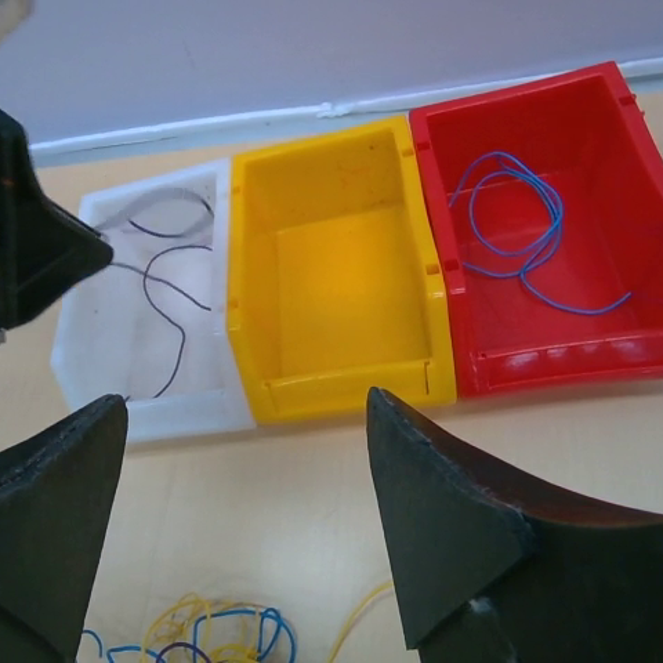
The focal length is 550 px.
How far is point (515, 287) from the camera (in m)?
0.351
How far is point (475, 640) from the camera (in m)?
0.077
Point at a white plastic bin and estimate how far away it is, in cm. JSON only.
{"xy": [115, 346], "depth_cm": 41.0}
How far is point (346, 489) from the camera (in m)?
0.328
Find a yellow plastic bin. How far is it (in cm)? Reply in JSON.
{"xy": [339, 304], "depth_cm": 38.4}
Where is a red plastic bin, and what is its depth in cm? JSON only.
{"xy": [575, 125], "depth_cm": 34.1}
